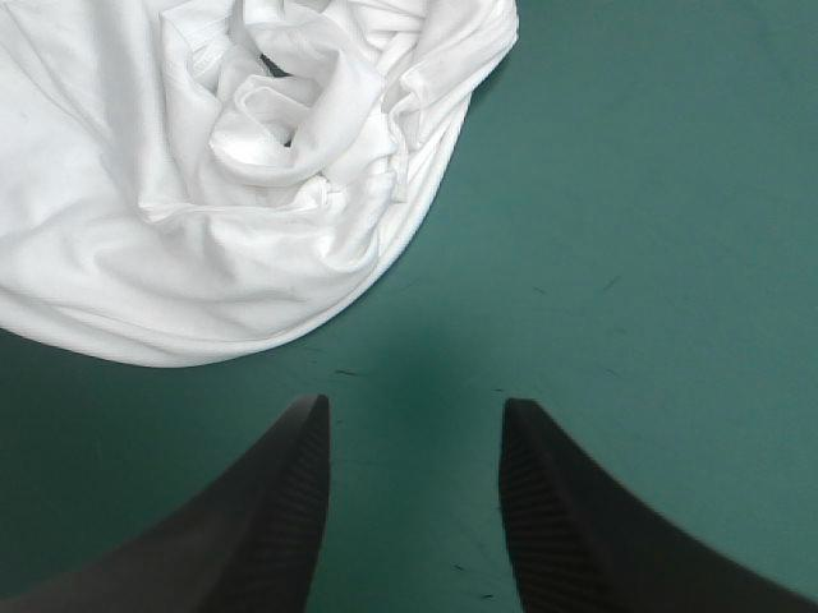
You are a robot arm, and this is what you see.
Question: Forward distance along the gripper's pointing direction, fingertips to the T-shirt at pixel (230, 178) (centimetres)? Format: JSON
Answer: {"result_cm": 19.2}

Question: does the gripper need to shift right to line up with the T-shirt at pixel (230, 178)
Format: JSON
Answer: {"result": false}

